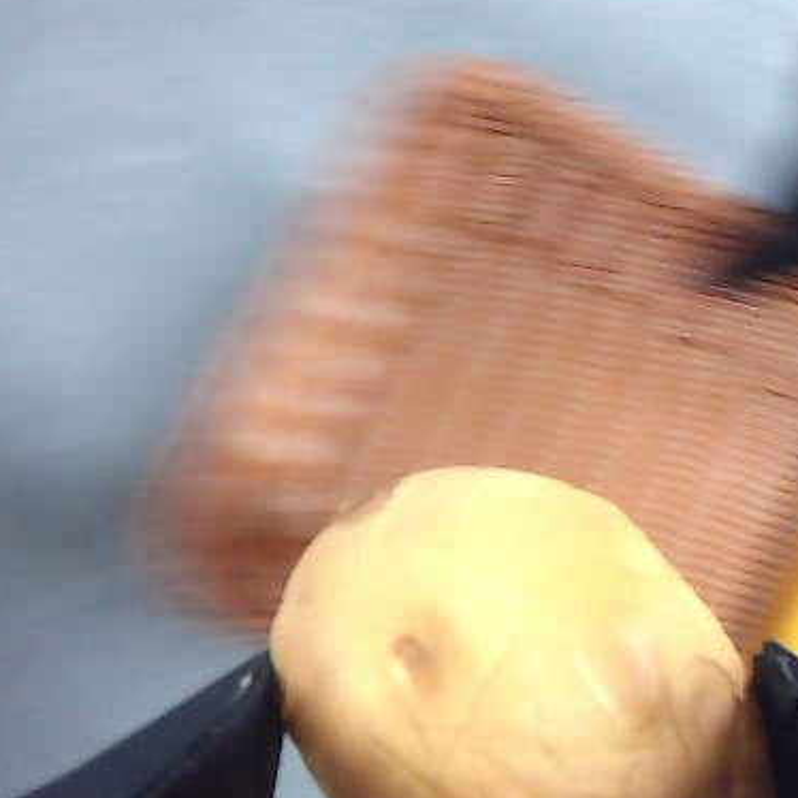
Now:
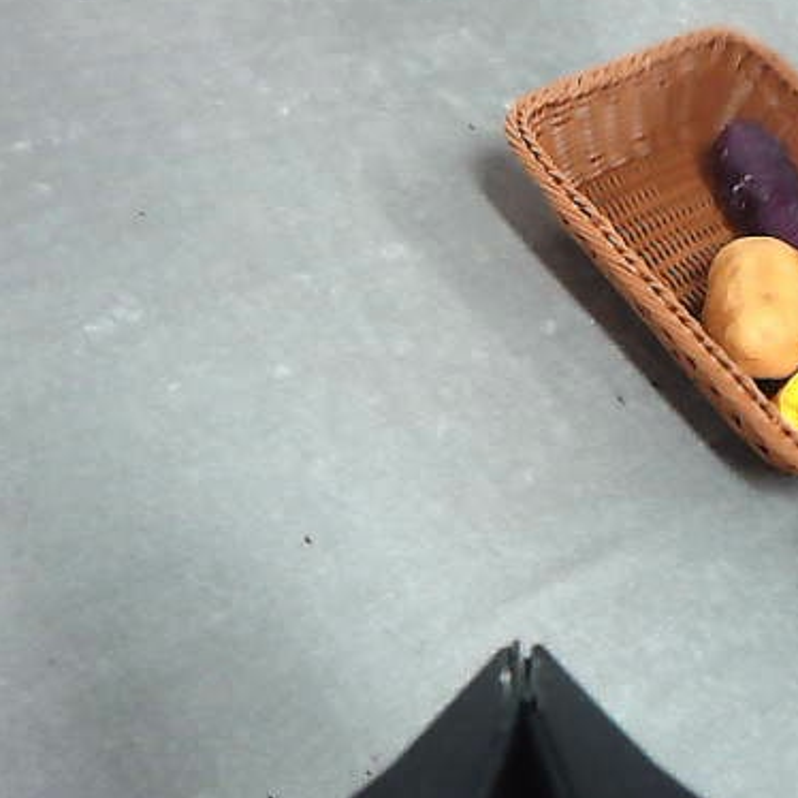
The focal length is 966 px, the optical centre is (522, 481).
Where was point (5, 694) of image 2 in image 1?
out of view
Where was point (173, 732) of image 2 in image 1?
out of view
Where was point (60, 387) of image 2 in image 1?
out of view
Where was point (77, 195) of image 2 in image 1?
out of view
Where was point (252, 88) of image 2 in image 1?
out of view
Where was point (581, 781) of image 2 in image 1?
on the gripper
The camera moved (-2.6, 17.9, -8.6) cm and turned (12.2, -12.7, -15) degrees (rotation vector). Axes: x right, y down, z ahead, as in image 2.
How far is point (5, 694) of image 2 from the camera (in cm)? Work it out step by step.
In image 1: out of view, so can't triangulate
Estimated depth ≈ 39.3 cm
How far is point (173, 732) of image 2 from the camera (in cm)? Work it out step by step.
In image 1: out of view, so can't triangulate
Estimated depth ≈ 39.5 cm
